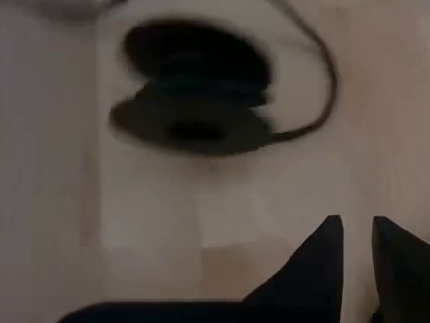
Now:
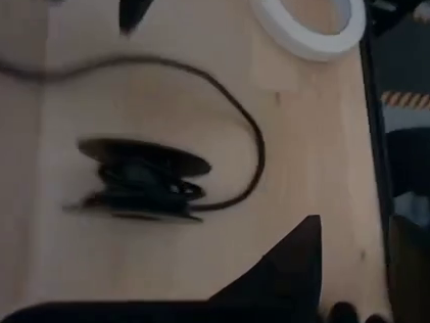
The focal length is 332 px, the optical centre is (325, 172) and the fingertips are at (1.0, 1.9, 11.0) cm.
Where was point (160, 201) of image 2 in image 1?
[213, 89]
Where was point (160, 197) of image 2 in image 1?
[212, 86]
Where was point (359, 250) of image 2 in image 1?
out of view
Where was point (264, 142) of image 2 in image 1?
[334, 59]
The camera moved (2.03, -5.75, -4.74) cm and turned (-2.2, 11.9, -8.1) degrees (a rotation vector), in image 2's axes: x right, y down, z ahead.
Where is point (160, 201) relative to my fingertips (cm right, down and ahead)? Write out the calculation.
Same point in image 1: (213, 89)
Lens distortion: small
With the camera's turn undone = (213, 89) rotated by (2.2, -11.9, 8.1) degrees = (143, 45)
Disparity in y = 45 - 201 = -156 px
Pixels from centre = 45 - 172 = -127 px
Depth = (focal length * move down - pixels from centre * move ahead) / disparity = (332 * (-5.75) - (-127) * (-4.74)) / (-156) = (-1909 - 601.98) / (-156) = -2510.98 / (-156) = 16.1 cm
Right of the camera = (x - centre x) * depth / focal length = (160 - 325) * 16.1 / 332 = -8.0 cm
Down from the camera = (y - centre y) * depth / focal length = (201 - 172) * 16.1 / 332 = 1.4 cm
From the fingertips = (right, down, depth) - fingertips = (-8.0, 1.4, 16.1) - (1.0, 1.9, 11.0) = (-9.0, -0.5, 5.1) cm
Between the fingers? no
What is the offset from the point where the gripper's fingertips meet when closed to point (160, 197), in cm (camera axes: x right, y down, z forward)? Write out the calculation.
Same point in image 1: (212, 86)
Lens distortion: small
With the camera's turn undone = (212, 86) rotated by (2.2, -11.9, 8.1) degrees = (143, 41)
Disparity in y = 41 - 197 = -156 px
Pixels from centre = 41 - 172 = -131 px
Depth = (focal length * move down - pixels from centre * move ahead) / disparity = (332 * (-5.75) - (-131) * (-4.74)) / (-156) = (-1909 - 620.94) / (-156) = -2529.94 / (-156) = 16.2 cm
Right of the camera = (x - centre x) * depth / focal length = (160 - 325) * 16.2 / 332 = -8.1 cm
Down from the camera = (y - centre y) * depth / focal length = (197 - 172) * 16.2 / 332 = 1.2 cm
From the fingertips = (right, down, depth) - fingertips = (-8.1, 1.2, 16.2) - (1.0, 1.9, 11.0) = (-9.1, -0.7, 5.2) cm
Between the fingers? no
